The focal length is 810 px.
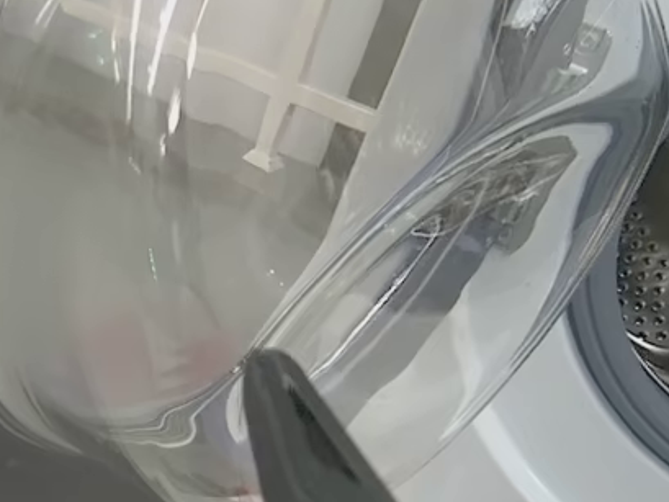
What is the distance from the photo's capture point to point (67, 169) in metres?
0.167

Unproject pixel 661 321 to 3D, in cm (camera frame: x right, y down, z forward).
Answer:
(27.7, 6.1, 80.1)

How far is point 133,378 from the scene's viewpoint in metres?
0.192

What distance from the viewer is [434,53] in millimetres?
210

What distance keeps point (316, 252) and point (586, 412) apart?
0.381m

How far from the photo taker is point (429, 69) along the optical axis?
0.211m

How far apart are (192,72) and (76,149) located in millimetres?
30

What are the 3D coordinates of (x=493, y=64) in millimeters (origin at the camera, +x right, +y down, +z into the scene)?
(39, -49, 225)

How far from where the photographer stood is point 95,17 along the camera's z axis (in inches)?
6.21

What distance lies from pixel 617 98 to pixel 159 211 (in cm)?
14.9

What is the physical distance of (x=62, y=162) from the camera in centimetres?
16.6

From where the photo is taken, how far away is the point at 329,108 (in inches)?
7.61

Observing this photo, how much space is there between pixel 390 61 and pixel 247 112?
0.041 meters

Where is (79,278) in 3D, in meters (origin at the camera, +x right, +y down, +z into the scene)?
(-0.059, 0.007, 0.179)

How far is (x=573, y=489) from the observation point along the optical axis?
55.4 cm

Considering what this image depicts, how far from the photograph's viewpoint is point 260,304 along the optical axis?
0.201m
